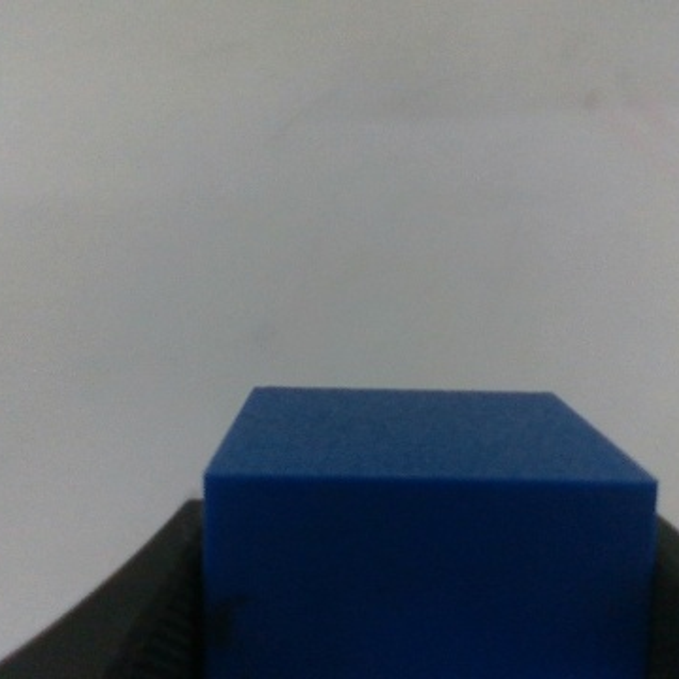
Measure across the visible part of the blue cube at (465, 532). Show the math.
Real span ≈ 5.3 cm
Edge pixels: (204, 532), (653, 532)
Apparent span = 653 - 204 = 449 px
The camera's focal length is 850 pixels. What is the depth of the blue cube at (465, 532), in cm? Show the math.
Depth = focal length * real span / apparent span = 850 * 5.3 / 449 = 10.0 cm
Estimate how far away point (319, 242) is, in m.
0.280
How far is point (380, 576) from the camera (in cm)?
10.0
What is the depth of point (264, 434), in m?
0.128
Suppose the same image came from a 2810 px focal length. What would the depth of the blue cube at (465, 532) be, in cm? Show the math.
Depth = focal length * real span / apparent span = 2810 * 5.3 / 449 = 33.2 cm
